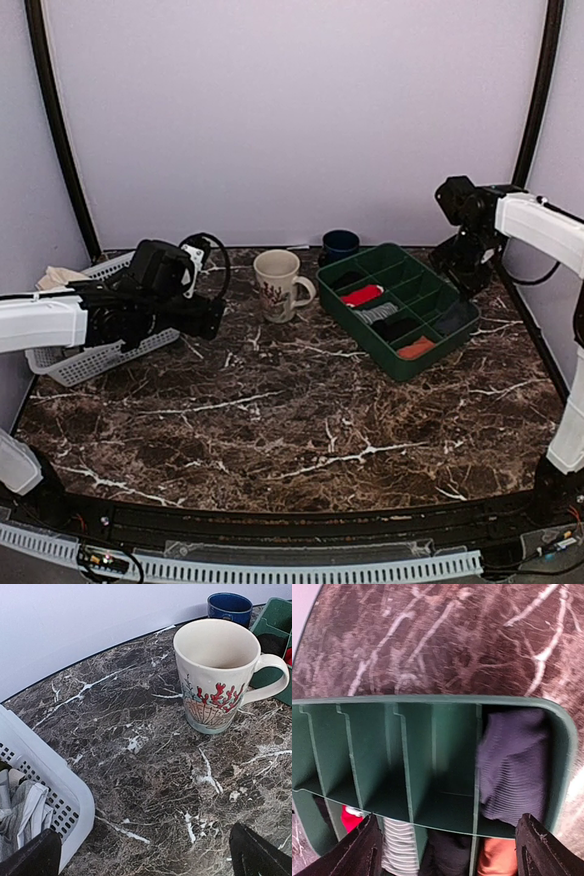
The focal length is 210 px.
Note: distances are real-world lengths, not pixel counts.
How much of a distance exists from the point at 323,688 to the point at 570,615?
0.322m

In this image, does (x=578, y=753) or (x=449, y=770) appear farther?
(x=449, y=770)

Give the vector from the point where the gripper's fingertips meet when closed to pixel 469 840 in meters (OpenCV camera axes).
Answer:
(0.023, 0.049, 0.078)

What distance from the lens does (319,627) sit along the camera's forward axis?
250mm

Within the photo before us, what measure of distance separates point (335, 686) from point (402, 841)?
0.216 metres

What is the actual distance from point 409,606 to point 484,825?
0.237m

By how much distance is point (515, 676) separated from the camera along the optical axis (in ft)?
0.617

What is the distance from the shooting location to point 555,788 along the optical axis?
0.128 m

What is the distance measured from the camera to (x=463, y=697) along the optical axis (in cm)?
12.5

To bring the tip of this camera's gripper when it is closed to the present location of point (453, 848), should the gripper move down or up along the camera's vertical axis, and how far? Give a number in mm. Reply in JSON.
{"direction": "down", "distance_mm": 64}

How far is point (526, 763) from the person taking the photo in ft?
0.452

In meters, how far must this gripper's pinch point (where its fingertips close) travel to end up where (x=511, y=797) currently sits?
0.069

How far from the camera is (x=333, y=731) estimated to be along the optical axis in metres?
0.234

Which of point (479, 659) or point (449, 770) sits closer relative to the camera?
point (479, 659)

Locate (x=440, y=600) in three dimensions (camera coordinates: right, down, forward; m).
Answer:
(0.002, -0.137, 0.192)

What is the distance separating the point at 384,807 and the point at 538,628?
23.8 centimetres

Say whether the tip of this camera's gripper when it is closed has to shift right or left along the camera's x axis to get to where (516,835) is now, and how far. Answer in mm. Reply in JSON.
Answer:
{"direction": "right", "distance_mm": 34}

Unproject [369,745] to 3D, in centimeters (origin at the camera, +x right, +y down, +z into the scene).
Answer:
(-7.2, 1.6, 21.2)

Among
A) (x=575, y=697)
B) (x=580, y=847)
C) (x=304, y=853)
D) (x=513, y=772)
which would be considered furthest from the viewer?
(x=304, y=853)

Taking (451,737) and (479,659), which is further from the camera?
(451,737)

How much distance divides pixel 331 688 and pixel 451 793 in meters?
0.213

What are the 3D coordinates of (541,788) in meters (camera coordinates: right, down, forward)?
(0.076, 0.043, 0.137)

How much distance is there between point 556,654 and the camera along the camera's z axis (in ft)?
0.556

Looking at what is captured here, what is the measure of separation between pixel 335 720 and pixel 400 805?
0.128 metres

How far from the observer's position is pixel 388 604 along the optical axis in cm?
21.1

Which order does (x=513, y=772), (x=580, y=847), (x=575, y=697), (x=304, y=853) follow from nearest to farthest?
(x=513, y=772), (x=575, y=697), (x=580, y=847), (x=304, y=853)

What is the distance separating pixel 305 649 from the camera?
0.267 metres
